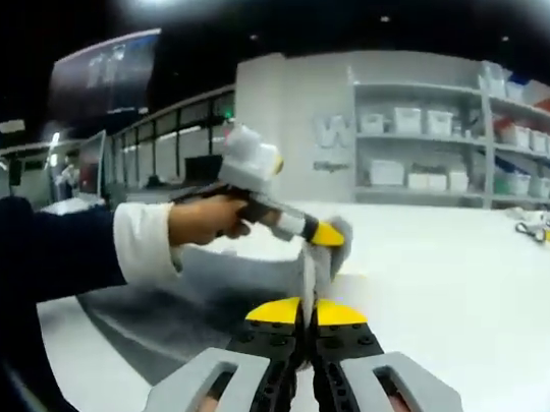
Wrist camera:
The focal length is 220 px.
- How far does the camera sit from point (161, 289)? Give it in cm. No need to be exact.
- 33 centimeters
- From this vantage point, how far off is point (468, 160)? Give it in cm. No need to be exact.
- 183 centimeters
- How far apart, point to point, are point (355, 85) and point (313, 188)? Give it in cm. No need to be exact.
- 143 centimeters
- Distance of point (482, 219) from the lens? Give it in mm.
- 588 millimeters
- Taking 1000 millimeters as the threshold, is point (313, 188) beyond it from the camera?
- yes
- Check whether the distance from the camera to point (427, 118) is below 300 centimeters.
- yes
